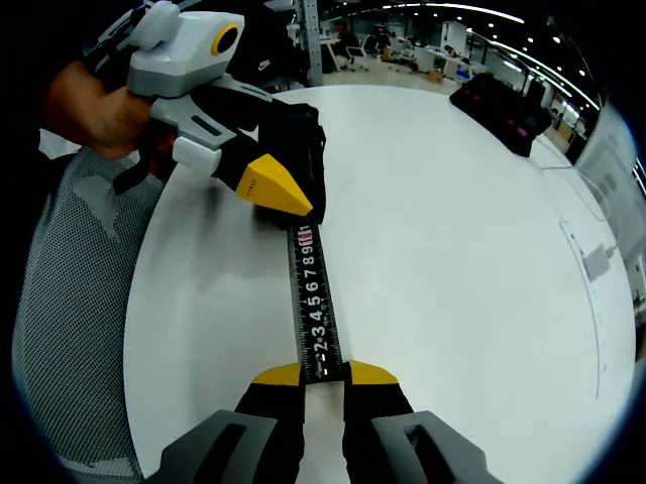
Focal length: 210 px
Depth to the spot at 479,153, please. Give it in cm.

22.3cm

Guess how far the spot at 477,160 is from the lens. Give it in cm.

21.5cm

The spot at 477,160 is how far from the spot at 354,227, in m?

0.214m

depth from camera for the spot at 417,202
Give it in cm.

18.8cm

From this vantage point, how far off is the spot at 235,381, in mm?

124mm

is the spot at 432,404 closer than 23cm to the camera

yes

